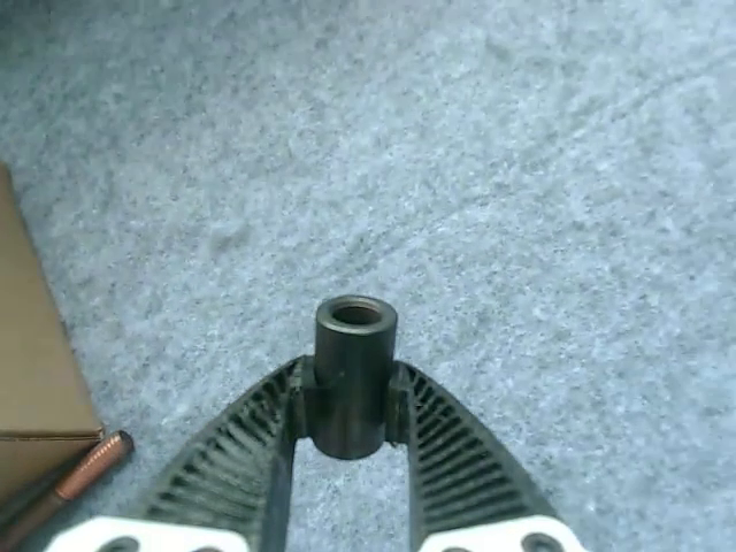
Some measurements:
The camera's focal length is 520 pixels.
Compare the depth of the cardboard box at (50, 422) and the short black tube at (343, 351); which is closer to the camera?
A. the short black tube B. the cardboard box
A
